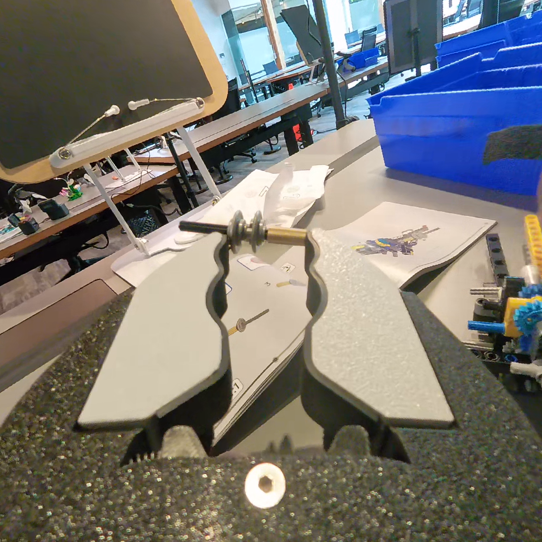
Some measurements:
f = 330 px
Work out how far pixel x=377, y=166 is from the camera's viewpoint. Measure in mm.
516mm

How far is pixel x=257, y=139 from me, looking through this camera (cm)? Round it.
202cm

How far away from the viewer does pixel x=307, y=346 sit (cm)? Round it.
8cm

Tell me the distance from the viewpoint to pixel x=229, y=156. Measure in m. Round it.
1.88m

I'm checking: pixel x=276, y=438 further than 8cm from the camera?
yes

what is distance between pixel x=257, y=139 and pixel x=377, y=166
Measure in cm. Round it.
166cm

